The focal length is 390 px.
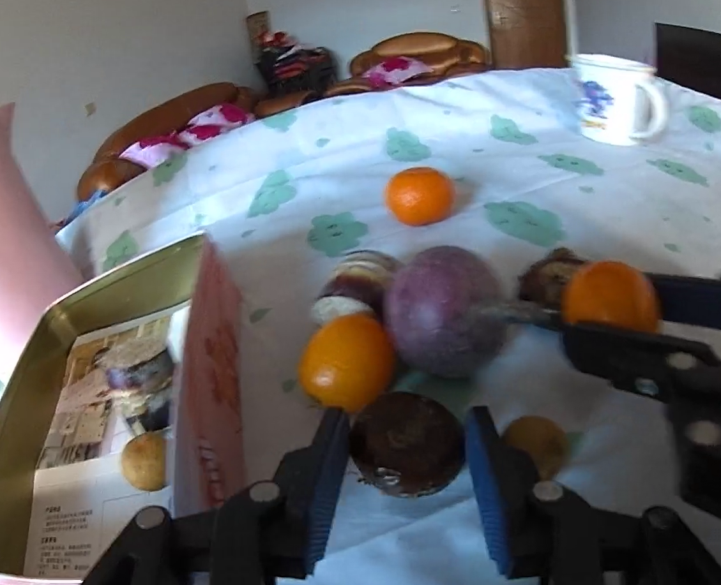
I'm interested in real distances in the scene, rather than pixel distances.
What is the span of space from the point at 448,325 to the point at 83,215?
0.443 metres

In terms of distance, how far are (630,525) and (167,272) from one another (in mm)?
265

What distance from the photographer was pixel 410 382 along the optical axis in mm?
160

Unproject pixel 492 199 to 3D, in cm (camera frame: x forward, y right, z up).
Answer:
(27.4, 9.7, 7.1)

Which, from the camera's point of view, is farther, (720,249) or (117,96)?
(117,96)

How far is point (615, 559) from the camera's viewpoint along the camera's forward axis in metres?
0.052

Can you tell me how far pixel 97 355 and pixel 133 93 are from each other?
10.469 feet

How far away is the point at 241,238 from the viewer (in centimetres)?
31.5

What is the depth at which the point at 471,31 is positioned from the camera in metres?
3.328

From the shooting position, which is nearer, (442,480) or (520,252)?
(442,480)

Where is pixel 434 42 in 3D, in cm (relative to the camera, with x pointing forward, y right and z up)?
(317.3, 63.4, 244.1)

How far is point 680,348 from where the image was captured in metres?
0.076

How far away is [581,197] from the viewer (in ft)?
0.832

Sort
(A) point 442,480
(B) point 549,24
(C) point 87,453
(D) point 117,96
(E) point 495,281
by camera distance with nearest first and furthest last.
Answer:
(A) point 442,480 < (E) point 495,281 < (C) point 87,453 < (D) point 117,96 < (B) point 549,24

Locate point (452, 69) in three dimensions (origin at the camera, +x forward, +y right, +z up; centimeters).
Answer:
(306.9, 77.0, 204.5)

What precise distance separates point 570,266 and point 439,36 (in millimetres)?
3987

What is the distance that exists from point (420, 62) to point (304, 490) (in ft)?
12.214

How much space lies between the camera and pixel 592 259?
196 mm

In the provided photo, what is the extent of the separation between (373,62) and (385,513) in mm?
4025

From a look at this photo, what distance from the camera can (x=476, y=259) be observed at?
0.145m

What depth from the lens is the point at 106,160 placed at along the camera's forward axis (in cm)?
205.5

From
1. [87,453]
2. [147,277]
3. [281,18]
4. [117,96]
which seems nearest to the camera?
[87,453]

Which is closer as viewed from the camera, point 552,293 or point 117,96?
point 552,293
